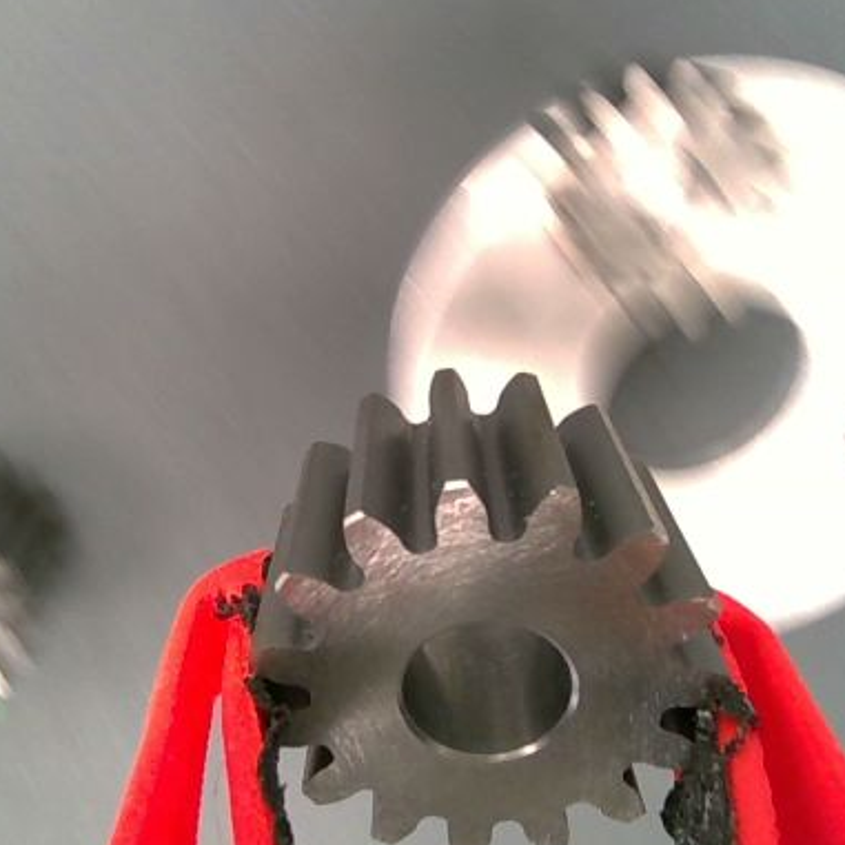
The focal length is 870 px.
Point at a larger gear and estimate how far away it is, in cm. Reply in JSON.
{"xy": [489, 688], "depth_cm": 8.2}
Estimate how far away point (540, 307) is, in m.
0.190
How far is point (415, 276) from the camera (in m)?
0.192
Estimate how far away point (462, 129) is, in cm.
18.1
